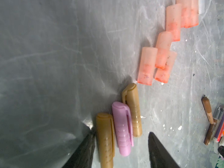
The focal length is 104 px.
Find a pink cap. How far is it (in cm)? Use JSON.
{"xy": [122, 128], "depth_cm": 10.2}
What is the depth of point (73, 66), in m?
0.077
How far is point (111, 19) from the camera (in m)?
0.086
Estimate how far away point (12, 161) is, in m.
0.068
